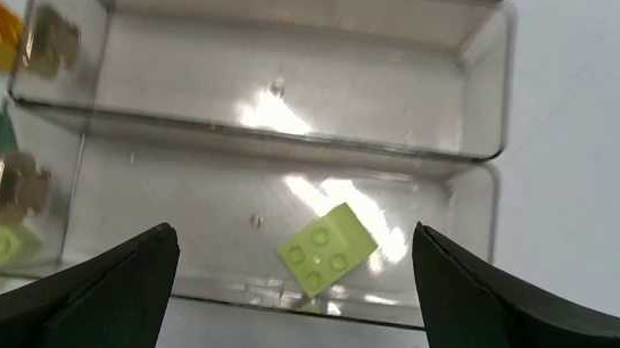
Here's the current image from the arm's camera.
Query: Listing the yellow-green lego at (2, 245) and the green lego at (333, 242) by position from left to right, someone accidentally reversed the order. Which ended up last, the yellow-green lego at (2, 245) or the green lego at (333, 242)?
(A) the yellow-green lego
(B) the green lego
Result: (A)
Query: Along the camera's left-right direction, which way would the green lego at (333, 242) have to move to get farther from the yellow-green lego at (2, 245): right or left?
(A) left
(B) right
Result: (B)
